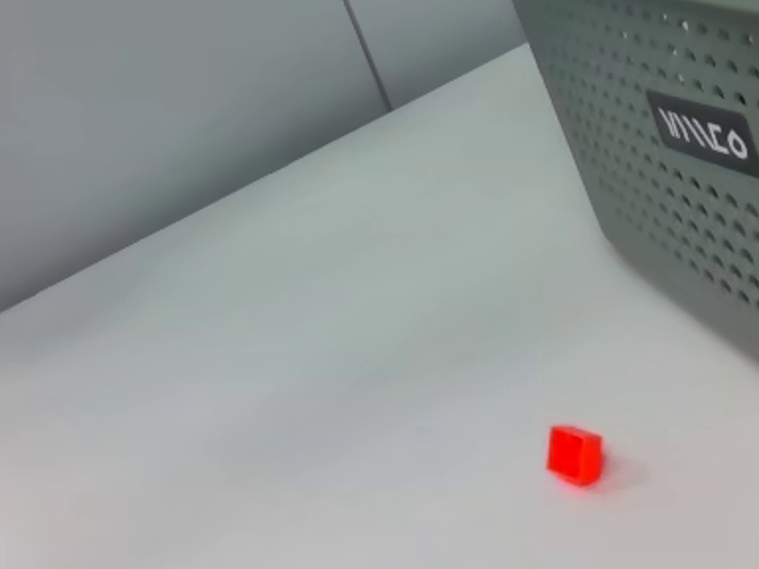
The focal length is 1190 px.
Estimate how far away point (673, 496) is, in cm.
39.8
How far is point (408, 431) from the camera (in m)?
0.488
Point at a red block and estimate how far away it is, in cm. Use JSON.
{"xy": [574, 453], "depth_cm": 41.8}
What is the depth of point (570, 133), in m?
0.505
